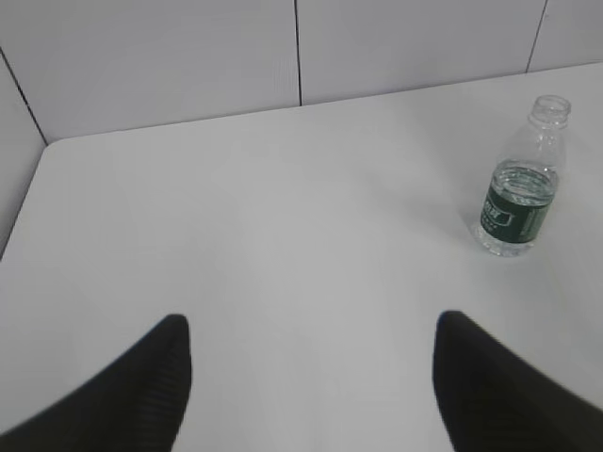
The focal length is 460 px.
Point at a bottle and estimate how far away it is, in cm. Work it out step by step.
Location: (530, 165)
Endpoints: (499, 254), (554, 96)
Apparent size = √((554 - 499)² + (254 - 96)²) = 167 px
Real size ≈ 16.9 cm
Distance from the camera = focal length · real size / apparent size = 460 · 16.9 / 167 = 46.6 cm
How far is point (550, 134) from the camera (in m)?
0.411
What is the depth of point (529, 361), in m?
0.407
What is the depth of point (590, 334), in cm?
42.3
